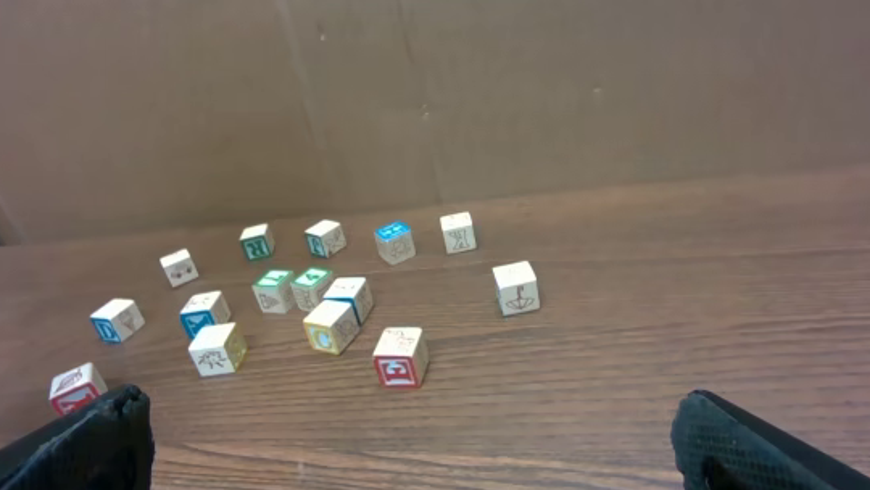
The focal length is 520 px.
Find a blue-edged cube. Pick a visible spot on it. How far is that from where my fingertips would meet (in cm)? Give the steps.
Where the fingertips would meet: at (424, 415), depth ≈ 9.5 cm
Blue-edged cube: at (116, 319), depth ≈ 50.0 cm
Ahead = object depth - fingertip depth = 50.0 - 9.5 = 40.5 cm
Right of the fingertips ≈ -29.7 cm
Down from the fingertips ≈ 5.8 cm
Distance = √(ahead² + right² + down²) = √(40.5² + (-29.7)² + 5.8²) = 50.6 cm
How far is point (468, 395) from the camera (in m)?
0.352
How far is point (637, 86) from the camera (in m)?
0.550
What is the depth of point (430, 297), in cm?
46.9
